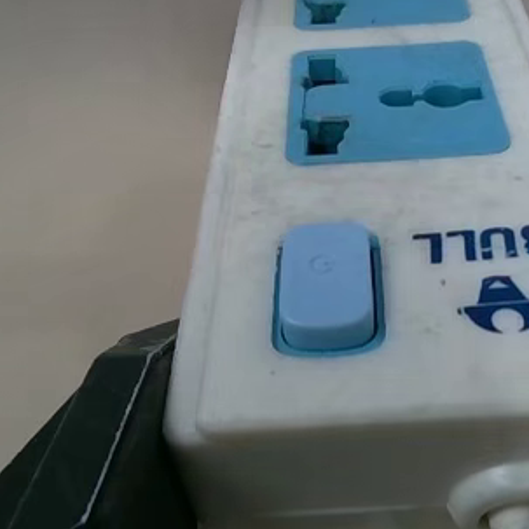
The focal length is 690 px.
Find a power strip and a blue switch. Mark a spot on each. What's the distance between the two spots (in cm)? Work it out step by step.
Power strip: pixel (423, 348), depth ~ 7.3 cm
Blue switch: pixel (325, 281), depth ~ 7.6 cm
Offset across the image ~ 1.3 cm
Depth offset = 7.6 - 7.3 = 0.3 cm
Distance = sqrt(offset across the image**2 + depth offset**2) = sqrt(1.3**2 + 0.3**2) = 1.3 cm
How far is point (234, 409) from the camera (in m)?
0.069
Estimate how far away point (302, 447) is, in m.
0.070
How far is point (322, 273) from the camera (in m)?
0.077
